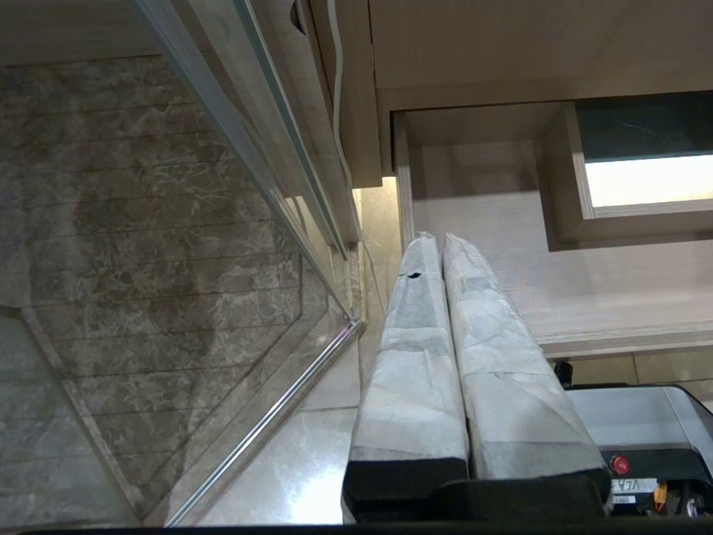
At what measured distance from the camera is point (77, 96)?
94.9cm

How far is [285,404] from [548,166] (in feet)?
1.799

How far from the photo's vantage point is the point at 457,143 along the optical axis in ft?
2.255

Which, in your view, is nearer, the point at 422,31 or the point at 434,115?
the point at 422,31

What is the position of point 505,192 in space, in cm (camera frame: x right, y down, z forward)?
(21.0, -10.6, 67.5)

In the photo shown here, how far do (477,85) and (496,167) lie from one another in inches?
7.70

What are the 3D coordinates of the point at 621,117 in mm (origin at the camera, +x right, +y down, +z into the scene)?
(406, -233, 712)

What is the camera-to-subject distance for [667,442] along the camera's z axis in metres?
0.582

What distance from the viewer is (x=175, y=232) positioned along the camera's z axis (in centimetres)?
88.1

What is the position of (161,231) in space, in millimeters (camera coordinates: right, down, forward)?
(-353, -63, 881)

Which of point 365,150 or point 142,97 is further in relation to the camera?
point 142,97

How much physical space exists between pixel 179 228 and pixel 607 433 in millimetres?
763

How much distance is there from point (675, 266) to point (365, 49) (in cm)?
52.9

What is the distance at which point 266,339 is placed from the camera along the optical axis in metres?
0.825

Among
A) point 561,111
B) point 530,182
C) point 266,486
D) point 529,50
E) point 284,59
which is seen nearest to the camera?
point 284,59

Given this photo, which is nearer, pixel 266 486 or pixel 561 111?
pixel 561 111

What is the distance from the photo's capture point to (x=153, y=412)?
2.618ft

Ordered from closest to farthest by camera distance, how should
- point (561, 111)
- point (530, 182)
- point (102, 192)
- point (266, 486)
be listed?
point (561, 111) < point (530, 182) < point (266, 486) < point (102, 192)

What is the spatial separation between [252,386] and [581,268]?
549mm

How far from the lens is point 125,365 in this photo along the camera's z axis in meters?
0.819

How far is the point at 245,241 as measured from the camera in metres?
0.875

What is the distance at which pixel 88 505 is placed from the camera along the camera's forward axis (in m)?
0.761

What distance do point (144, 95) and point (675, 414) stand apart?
1037 mm
